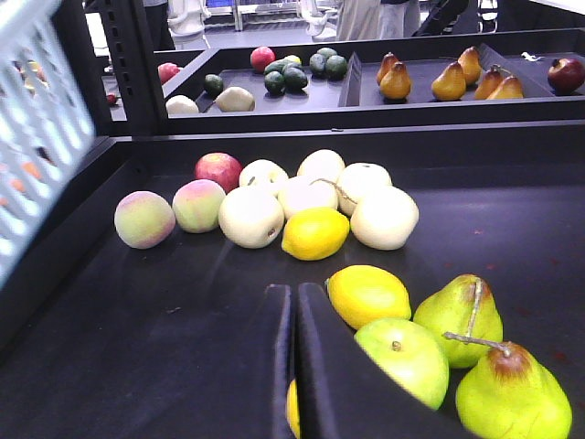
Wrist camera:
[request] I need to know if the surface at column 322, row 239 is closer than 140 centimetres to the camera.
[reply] yes
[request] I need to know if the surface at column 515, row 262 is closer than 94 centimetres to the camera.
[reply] yes
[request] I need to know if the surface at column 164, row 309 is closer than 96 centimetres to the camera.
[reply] yes
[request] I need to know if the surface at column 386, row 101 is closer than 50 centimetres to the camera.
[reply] no
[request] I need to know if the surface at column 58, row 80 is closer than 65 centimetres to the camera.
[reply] yes
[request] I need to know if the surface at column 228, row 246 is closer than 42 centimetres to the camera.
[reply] no
